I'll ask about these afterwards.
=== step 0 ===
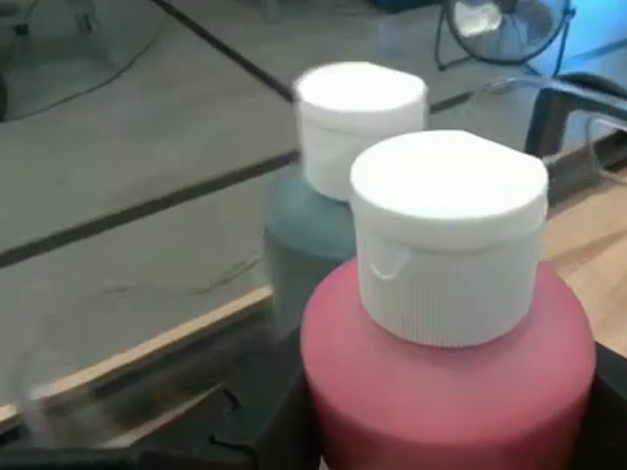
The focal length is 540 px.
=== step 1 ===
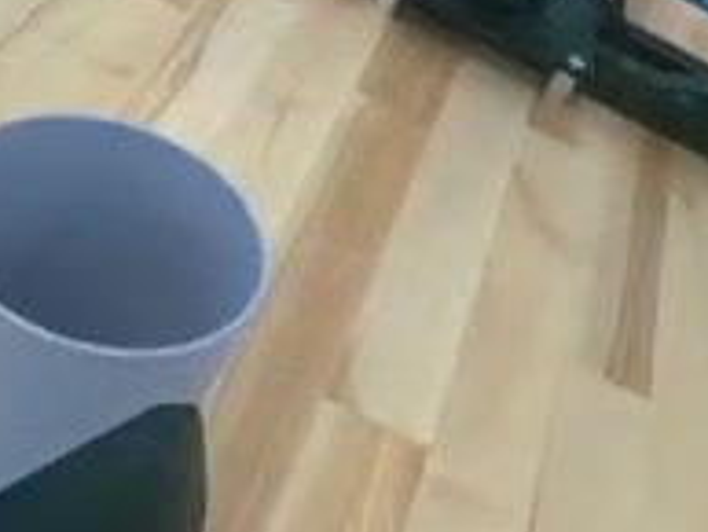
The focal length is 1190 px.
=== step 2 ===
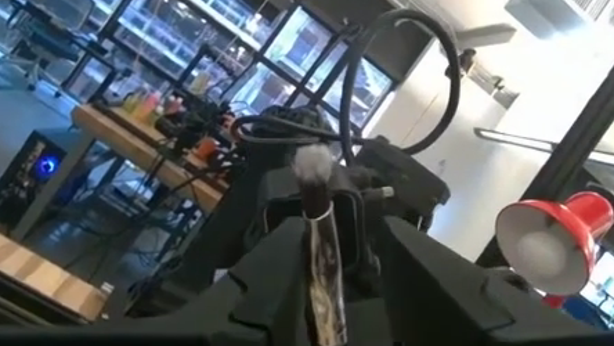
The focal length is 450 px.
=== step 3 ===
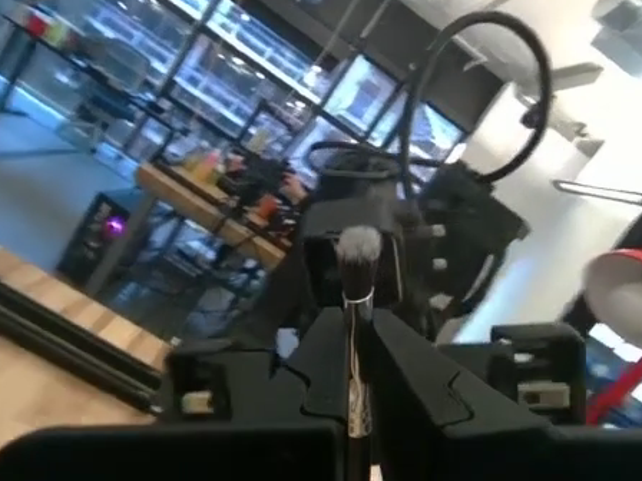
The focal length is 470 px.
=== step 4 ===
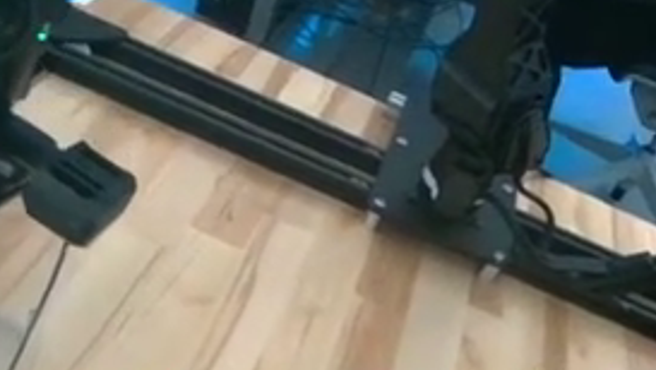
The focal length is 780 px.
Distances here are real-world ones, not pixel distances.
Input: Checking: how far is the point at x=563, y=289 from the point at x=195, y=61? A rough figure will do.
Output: They're about 39 centimeters apart.
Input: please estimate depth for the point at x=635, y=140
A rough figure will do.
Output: Approximately 266 centimeters.
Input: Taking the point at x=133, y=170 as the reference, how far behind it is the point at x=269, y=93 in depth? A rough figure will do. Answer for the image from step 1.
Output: The gap is 25 centimeters.
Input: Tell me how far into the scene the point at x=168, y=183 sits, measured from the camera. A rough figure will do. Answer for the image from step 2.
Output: Maybe 174 centimeters.
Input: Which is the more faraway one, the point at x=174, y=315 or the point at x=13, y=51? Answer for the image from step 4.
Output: That would be the point at x=174, y=315.
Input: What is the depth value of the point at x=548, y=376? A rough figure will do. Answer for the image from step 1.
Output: About 50 centimeters.
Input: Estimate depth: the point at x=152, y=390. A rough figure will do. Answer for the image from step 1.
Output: It's 27 centimeters away.
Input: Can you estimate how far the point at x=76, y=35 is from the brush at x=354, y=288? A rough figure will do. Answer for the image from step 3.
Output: My estimate is 421 centimeters.
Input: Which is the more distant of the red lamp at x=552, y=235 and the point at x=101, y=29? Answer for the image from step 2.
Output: The point at x=101, y=29 is further away.
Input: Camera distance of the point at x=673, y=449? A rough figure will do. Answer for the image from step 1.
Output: That's 49 centimeters.
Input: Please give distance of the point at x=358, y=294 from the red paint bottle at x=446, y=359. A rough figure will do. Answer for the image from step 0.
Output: I get 2 centimeters.
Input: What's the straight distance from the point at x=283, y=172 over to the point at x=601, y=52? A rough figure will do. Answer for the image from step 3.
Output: That's roughly 208 centimeters.
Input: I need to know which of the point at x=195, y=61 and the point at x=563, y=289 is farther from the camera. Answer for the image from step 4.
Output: Probably the point at x=195, y=61.
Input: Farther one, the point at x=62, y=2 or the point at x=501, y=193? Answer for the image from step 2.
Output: I think the point at x=501, y=193.
